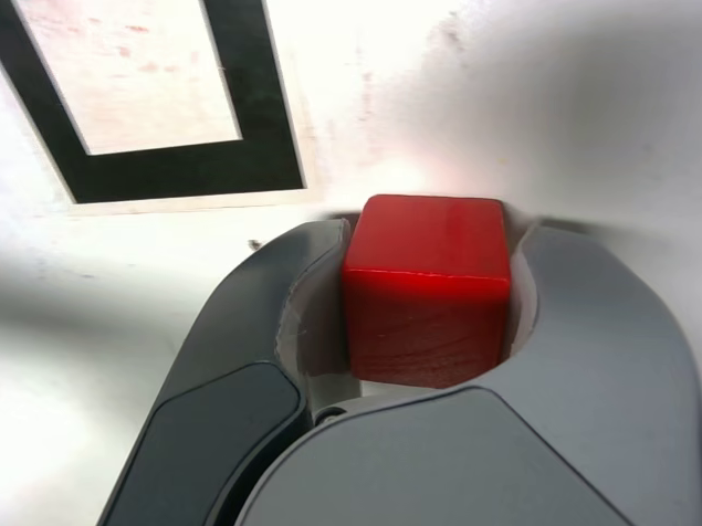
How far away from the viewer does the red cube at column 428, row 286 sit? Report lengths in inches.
4.2in.

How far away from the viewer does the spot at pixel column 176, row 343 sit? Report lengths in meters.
0.204m.

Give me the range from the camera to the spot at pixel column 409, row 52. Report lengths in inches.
4.5in.

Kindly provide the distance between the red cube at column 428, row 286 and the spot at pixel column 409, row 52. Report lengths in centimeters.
6.3cm.

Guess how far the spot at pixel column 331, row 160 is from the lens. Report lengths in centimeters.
13.7cm.

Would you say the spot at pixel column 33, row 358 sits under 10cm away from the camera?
Nope.

